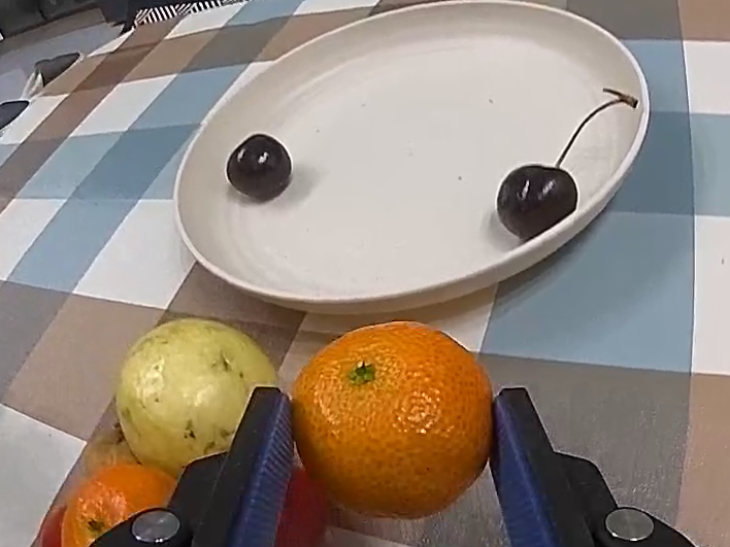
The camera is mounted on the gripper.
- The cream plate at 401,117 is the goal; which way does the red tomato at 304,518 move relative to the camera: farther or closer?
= farther
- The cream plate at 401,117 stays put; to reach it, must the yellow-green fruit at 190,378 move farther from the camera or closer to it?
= farther
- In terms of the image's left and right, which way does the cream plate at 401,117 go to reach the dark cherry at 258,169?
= left
